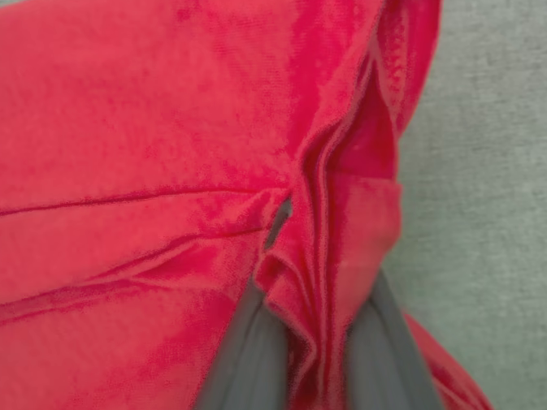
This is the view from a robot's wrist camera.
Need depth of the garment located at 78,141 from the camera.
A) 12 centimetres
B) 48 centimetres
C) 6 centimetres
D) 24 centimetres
A
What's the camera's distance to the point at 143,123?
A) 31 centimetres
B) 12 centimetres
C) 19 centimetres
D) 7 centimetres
B
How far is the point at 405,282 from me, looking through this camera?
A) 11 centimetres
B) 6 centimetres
A
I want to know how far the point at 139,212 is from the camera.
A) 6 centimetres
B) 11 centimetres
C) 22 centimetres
B
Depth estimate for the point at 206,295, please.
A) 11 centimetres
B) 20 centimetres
A
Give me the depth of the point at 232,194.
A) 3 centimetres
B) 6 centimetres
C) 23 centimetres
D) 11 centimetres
D
